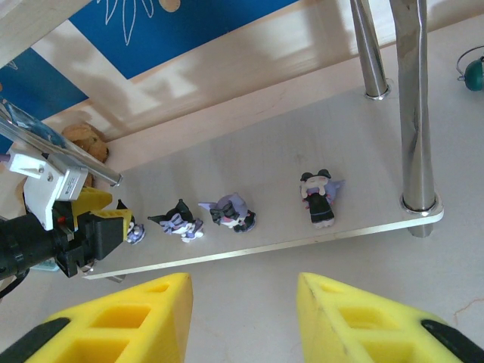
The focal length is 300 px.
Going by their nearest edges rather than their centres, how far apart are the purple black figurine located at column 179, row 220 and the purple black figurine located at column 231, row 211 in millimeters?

30

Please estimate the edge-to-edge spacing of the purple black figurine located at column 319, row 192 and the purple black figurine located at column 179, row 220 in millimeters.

139

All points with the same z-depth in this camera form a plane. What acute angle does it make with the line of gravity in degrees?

46

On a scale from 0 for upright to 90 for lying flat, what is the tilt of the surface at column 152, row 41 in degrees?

1

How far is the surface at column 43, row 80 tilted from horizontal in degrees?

90

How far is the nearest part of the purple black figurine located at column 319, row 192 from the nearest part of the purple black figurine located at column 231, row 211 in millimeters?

61

